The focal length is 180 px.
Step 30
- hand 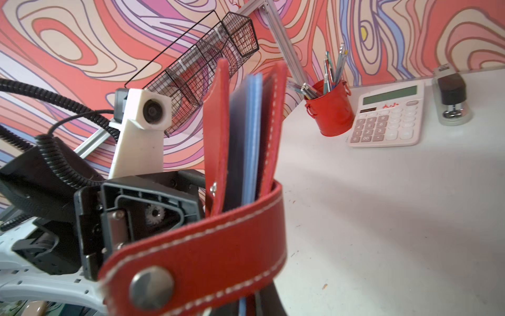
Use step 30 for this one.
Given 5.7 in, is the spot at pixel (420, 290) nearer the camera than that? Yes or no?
No.
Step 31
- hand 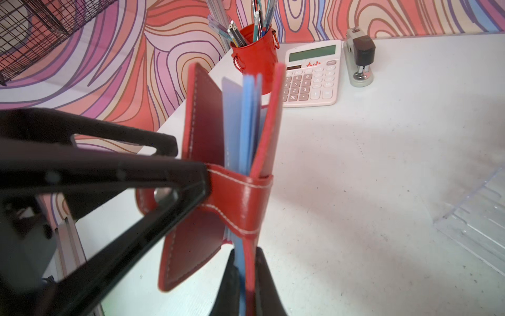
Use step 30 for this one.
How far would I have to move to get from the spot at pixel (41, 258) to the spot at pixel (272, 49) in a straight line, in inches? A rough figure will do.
31 in.
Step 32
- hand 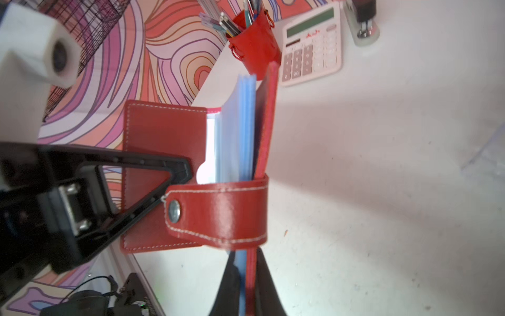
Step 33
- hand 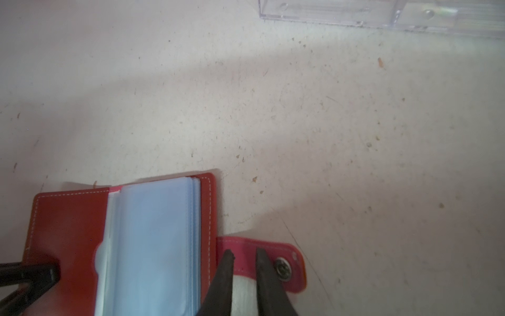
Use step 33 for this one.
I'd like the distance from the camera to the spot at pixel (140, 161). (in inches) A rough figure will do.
6 in.
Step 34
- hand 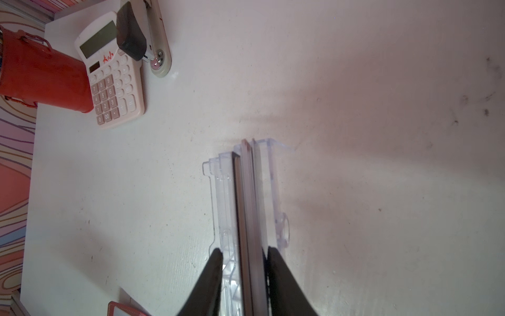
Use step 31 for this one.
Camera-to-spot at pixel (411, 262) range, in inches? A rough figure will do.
7 in.
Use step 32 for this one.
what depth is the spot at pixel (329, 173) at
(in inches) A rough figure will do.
10 in.
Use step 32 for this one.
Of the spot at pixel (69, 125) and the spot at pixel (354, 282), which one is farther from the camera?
The spot at pixel (69, 125).
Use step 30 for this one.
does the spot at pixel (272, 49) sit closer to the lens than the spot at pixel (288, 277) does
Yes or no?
No.
